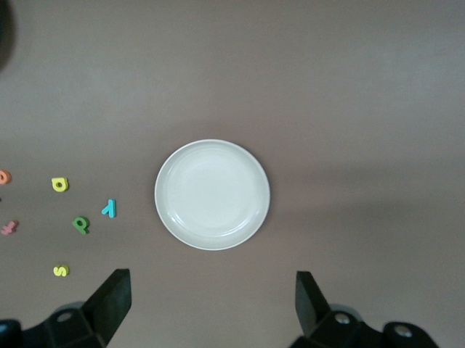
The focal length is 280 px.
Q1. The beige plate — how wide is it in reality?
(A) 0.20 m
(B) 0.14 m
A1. A

